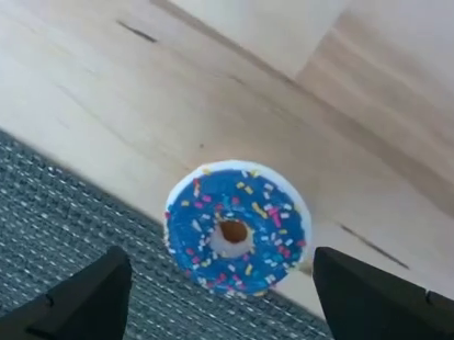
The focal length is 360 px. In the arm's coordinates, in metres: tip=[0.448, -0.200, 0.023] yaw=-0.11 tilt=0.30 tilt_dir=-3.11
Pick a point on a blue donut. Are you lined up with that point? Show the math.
Blue donut: pixel (237, 229)
Spot straight below the gripper: (231, 246)
Gap right in the picture ≈ 0.000 m
Gap up in the picture ≈ 0.005 m
Picture right, in the arm's axes = (cos(yaw), sin(yaw)) = (cos(-0.11), sin(-0.11)) = (0.994, -0.110)
Picture up, in the arm's axes = (-sin(yaw), cos(yaw)) = (0.110, 0.994)
Move = gap right × picture right + gap up × picture up = 0.000 × (0.994, -0.110) + 0.005 × (0.110, 0.994) = (0.001, 0.005) m
Goal = tip + move = (0.448, -0.200) + (0.001, 0.005) = (0.449, -0.195) m
Length of the move = √(0.001² + 0.005²) = 0.005 m
Lined up (within 0.02 m)? 0.005 < 0.02, so yes
